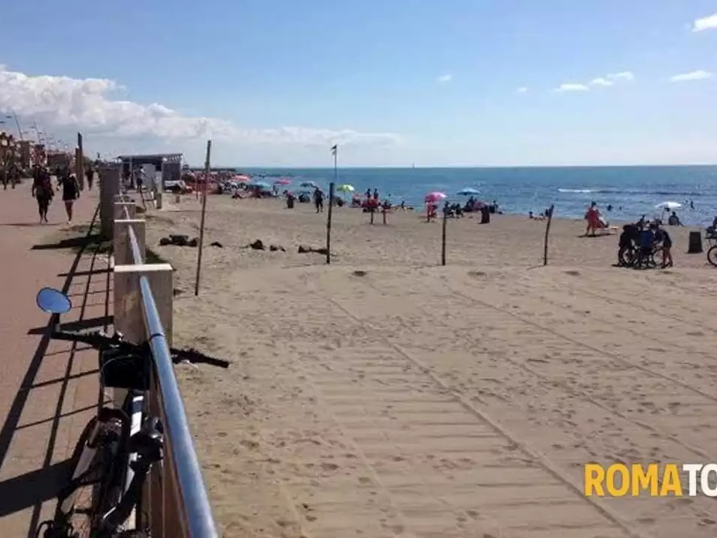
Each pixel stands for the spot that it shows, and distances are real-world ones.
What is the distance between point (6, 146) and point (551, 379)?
230 feet

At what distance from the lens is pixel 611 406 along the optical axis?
7914 mm

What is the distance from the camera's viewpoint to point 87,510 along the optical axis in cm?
308

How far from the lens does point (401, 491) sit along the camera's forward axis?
5.73 metres

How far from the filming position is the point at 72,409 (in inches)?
240

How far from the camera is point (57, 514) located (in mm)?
3141

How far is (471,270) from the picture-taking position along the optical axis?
16951 millimetres

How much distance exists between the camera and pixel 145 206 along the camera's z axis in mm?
28567

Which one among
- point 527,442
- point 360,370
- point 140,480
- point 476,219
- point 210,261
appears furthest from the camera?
point 476,219

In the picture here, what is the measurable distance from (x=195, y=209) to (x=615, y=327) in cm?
2777

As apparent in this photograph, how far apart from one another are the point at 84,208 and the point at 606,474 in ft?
80.5

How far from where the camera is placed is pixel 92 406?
244 inches

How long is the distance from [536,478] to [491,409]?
170 centimetres

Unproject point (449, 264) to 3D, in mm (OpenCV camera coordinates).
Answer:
(2051, -108, 19251)

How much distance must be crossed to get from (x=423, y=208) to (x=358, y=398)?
236ft

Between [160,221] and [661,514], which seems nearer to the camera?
[661,514]

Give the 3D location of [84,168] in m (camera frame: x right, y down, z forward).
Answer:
(-15.49, -5.67, 48.84)

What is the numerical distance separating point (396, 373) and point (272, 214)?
34.1 m

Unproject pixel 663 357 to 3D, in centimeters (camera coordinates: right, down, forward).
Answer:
(358, 104, 1003)

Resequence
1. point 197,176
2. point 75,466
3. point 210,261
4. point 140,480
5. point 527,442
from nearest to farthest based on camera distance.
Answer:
point 140,480, point 75,466, point 527,442, point 210,261, point 197,176

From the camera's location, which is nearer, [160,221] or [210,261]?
[210,261]

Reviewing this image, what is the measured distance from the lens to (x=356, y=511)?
5.35 meters

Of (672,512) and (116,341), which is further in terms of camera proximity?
(672,512)
